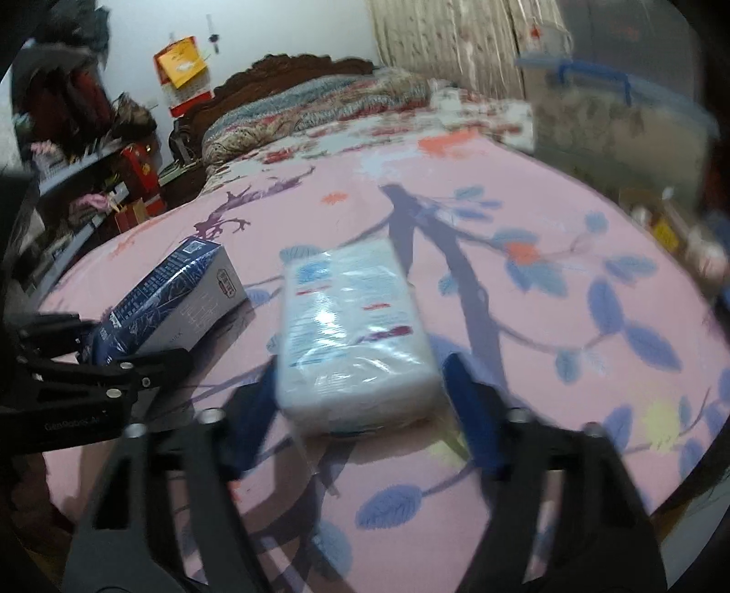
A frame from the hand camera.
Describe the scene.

A plastic-wrapped white pack sits between the jaws of a gripper on a pink patterned surface, while another gripper on the left is at a dark blue and white box. Behind them are a carved wooden headboard, bedding and patterned curtains. Cluttered shelves stand on the left and a clear storage bin is on the right.

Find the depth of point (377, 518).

0.081 metres

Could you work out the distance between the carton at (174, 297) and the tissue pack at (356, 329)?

0.104 metres

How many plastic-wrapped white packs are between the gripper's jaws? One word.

One

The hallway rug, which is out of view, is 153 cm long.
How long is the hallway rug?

The hallway rug is 153 cm long.

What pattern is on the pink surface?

Branches and leaves

